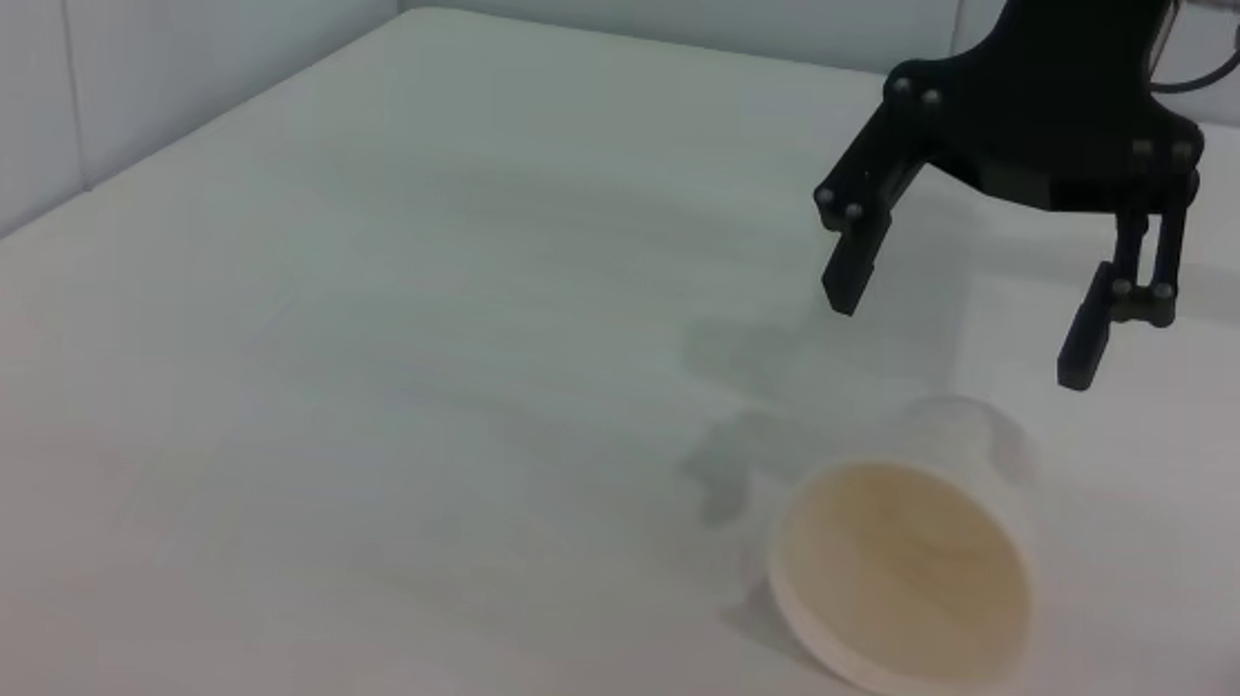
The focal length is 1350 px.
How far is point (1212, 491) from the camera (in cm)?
48.8
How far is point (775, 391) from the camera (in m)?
0.532
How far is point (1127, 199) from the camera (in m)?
0.409
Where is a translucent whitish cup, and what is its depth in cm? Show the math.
Location: (899, 569)
Edge pixels: (768, 551), (1026, 555)
Span in the image = √((1026 - 768)² + (555 - 551)²) = 258 px
Real span ≈ 7.5 cm
Depth = focal length × real span / span in the image = 1350 × 7.5 / 258 = 39.2 cm
